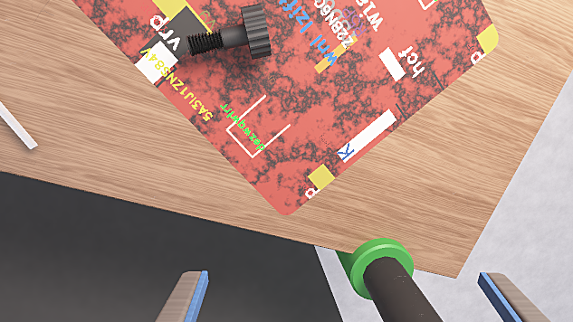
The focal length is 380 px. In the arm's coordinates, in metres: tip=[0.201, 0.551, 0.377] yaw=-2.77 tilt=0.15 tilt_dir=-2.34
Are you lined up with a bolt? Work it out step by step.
Bolt: at (236, 35)
Where the gripper would land: (267, 109)
Gap right in the image ~ -0.030 m
Gap up in the image ~ 0.076 m
Image right, in the arm's axes = (cos(yaw), sin(yaw)) = (cos(-2.77), sin(-2.77)) = (-0.932, -0.363)
Image up, in the arm's axes = (-sin(yaw), cos(yaw)) = (0.363, -0.932)
Move = gap right * image right + gap up * image up = -0.030 * (-0.932, -0.363) + 0.076 * (0.363, -0.932) = (0.056, -0.060) m
Target = tip + move = (0.201, 0.551) + (0.056, -0.060) = (0.257, 0.491) m
Distance to move = sqrt(0.056**2 + (-0.060)**2) = 0.082 m
Lined up (within 0.02 m)? 0.082 >= 0.02, so no
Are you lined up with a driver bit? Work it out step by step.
Driver bit: at (6, 115)
Where the gripper would land: (267, 109)
Gap right in the image ~ -0.262 m
Gap up in the image ~ -0.001 m
Image right, in the arm's axes = (cos(yaw), sin(yaw)) = (cos(-2.77), sin(-2.77)) = (-0.932, -0.363)
Image up, in the arm's axes = (-sin(yaw), cos(yaw)) = (0.363, -0.932)
Move = gap right * image right + gap up * image up = -0.262 * (-0.932, -0.363) + (-0.001) * (0.363, -0.932) = (0.244, 0.096) m
Target = tip + move = (0.201, 0.551) + (0.244, 0.096) = (0.445, 0.647) m
Distance to move = sqrt(0.244**2 + 0.096**2) = 0.262 m
Lined up (within 0.02 m)? 0.262 >= 0.02, so no
